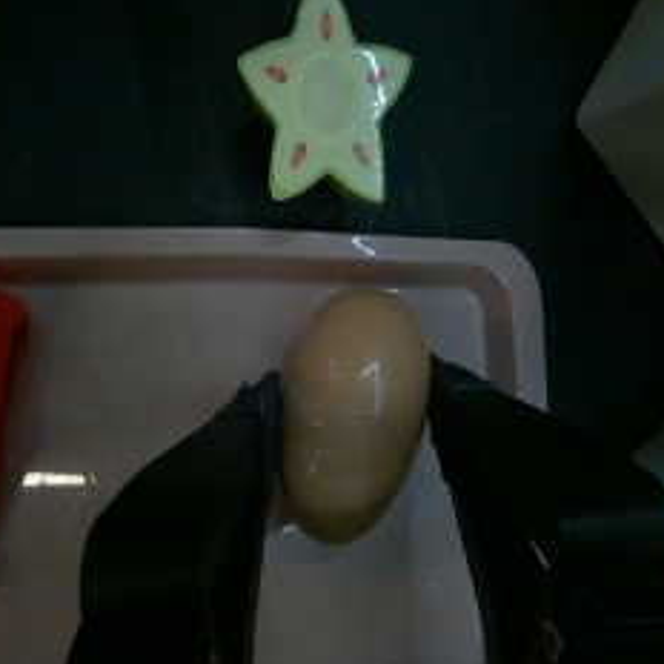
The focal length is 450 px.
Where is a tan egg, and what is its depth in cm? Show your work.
Pixel: (356, 407)
Endpoints: (284, 416), (425, 416)
Size in the image = 425 − 284 = 141 px
Physical size ≈ 3.9 cm
Depth = focal length × physical size / size in the image = 450 × 3.9 / 141 = 12.4 cm
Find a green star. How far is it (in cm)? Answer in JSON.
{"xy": [324, 84], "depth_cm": 11.9}
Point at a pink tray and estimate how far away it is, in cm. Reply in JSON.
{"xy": [135, 313], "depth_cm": 13.6}
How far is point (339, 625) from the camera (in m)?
0.151
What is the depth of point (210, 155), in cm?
14.1
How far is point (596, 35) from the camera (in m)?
0.170
